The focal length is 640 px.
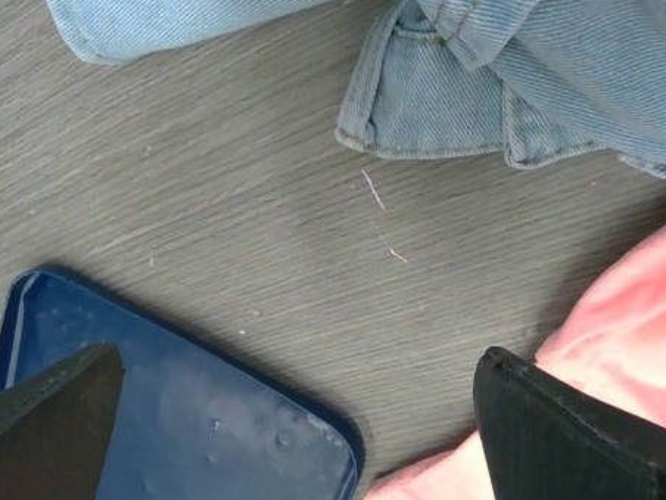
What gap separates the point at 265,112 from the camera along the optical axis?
24.7cm

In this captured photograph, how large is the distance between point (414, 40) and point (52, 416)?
0.142 meters

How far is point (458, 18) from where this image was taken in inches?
5.91

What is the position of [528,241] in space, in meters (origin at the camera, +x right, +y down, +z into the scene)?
(0.069, -0.003, 0.228)

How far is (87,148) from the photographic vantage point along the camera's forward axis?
27.6 centimetres

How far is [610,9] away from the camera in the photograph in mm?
139

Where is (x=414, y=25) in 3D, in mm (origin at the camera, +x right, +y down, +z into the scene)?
(23, -65, 189)

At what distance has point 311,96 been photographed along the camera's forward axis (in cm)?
24.0

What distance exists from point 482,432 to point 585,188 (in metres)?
0.110

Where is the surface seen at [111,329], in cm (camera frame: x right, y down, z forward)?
(-10.4, 3.7, 29.3)

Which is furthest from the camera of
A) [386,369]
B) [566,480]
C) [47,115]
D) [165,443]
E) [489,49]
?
[165,443]

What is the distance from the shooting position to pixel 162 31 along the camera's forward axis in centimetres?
20.6

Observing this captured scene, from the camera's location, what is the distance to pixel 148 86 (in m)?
0.259

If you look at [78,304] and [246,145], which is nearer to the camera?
[246,145]

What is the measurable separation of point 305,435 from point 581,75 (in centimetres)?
18.6

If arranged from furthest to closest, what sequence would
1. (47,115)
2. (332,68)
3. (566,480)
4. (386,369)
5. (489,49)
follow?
(47,115) → (386,369) → (332,68) → (489,49) → (566,480)

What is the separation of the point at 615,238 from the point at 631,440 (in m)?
0.144

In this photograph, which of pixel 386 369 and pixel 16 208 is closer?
pixel 386 369

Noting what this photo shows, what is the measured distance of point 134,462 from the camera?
1.012 feet

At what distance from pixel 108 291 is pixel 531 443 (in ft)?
0.743

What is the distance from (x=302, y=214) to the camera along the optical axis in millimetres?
252

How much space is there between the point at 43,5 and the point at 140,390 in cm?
17.4

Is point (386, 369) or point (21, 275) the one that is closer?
point (386, 369)
